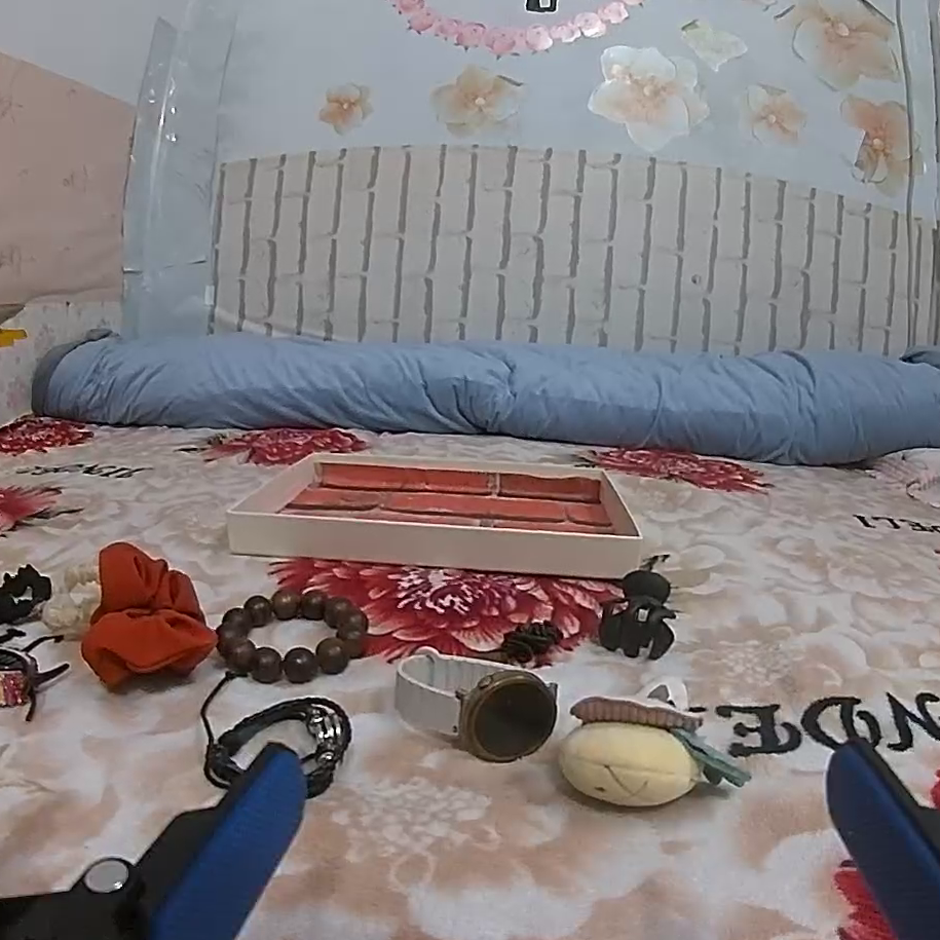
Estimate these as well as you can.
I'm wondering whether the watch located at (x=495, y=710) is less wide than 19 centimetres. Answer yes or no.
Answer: Yes
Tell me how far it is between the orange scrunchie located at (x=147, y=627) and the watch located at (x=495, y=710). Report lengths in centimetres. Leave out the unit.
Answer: 18.1
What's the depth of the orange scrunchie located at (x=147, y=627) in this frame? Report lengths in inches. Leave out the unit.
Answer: 10.5
